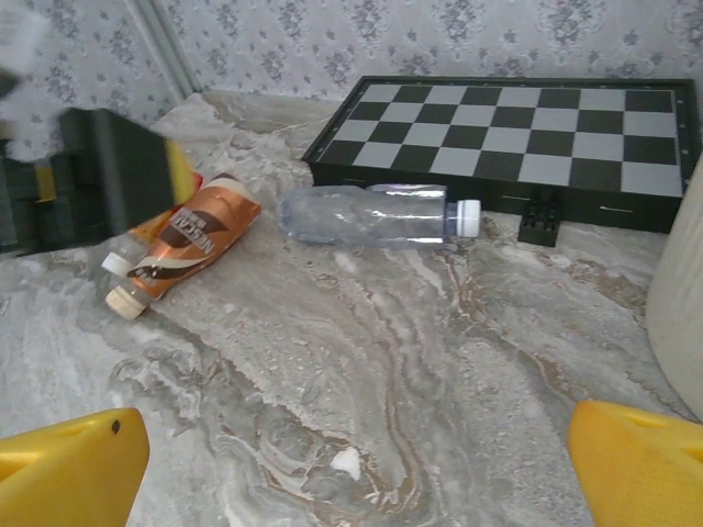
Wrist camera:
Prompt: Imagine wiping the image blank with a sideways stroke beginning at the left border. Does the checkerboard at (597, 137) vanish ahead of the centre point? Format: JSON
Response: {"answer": "no"}

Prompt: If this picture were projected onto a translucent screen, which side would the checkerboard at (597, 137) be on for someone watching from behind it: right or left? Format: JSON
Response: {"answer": "left"}

